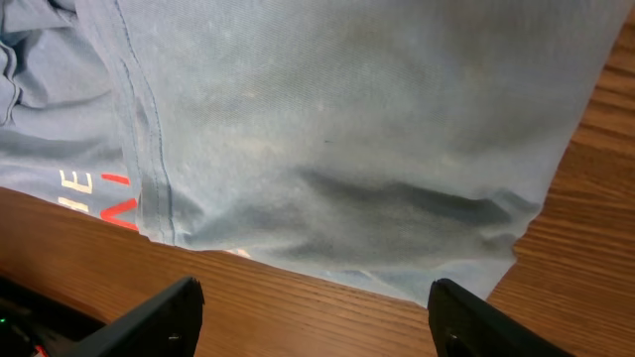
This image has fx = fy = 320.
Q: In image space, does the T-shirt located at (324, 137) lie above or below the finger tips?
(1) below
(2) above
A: 2
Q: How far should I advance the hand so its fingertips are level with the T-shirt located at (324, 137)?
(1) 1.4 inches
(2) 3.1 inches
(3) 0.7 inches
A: 2
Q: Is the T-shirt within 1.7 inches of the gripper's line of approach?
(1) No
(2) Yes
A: 2
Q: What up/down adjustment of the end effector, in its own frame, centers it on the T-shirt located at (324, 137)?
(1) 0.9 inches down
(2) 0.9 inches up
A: 2
